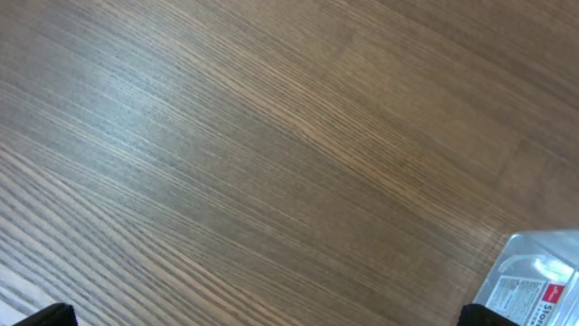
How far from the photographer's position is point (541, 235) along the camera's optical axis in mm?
282

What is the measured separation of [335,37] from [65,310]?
0.29m

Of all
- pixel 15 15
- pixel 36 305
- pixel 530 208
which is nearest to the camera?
pixel 36 305

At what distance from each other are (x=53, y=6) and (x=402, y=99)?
0.921 ft

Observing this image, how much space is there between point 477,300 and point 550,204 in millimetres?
104

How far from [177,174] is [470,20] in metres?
0.27

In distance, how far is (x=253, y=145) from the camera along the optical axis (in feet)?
1.00

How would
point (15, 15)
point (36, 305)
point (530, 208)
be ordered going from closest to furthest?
point (36, 305), point (15, 15), point (530, 208)

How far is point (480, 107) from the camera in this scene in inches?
13.24

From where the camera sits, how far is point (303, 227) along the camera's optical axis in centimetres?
30.0

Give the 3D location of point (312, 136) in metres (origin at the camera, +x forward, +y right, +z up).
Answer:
(0.312, 0.017, 0.020)

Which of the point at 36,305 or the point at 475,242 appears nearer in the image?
the point at 36,305

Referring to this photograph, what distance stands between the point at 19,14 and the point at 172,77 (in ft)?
0.41

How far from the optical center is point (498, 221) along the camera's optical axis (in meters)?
0.32

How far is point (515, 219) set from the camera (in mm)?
326

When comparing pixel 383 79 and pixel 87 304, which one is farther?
pixel 383 79

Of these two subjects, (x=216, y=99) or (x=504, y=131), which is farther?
(x=504, y=131)

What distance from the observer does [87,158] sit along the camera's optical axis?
285 millimetres

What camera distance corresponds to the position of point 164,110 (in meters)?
0.30

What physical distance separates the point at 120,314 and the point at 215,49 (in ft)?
0.69

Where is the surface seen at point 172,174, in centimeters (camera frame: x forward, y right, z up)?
(29.2, -8.7, -0.9)

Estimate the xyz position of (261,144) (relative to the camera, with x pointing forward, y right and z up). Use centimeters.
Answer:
(30.5, -2.2, 1.4)

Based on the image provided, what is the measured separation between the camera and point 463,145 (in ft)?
1.08
